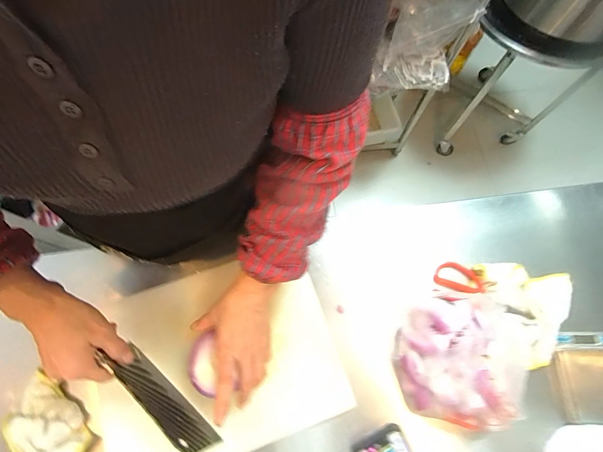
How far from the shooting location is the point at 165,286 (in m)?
0.484

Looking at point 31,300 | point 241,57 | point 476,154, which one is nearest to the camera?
point 241,57

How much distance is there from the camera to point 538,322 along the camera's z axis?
0.474m

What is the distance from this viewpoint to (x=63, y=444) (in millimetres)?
400

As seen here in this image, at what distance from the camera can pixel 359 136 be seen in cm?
30.9

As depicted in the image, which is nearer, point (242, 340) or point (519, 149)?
point (242, 340)

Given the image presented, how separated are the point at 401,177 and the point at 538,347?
1.220 m

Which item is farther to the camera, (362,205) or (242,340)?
(362,205)

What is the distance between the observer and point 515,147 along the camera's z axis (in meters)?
1.497

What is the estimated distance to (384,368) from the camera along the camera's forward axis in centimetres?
126.5

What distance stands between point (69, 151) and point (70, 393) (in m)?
0.439

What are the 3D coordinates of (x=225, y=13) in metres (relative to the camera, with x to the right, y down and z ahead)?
(-0.039, -0.110, 0.154)

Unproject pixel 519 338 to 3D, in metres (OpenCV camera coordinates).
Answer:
(0.346, 0.179, 0.474)

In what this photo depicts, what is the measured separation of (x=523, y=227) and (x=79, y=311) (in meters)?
1.692

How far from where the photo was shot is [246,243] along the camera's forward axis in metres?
0.366

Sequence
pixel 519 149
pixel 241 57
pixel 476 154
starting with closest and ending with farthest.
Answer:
1. pixel 241 57
2. pixel 519 149
3. pixel 476 154

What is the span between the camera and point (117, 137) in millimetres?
194

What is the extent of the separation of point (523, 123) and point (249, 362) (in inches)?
67.47

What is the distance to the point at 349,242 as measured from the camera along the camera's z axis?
1666 millimetres

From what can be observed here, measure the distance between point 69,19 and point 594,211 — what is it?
1.619m

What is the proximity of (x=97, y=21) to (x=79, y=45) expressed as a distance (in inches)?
0.60

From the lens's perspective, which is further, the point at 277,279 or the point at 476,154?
the point at 476,154

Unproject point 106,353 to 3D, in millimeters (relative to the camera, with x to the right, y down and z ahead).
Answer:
(-235, 154, 360)
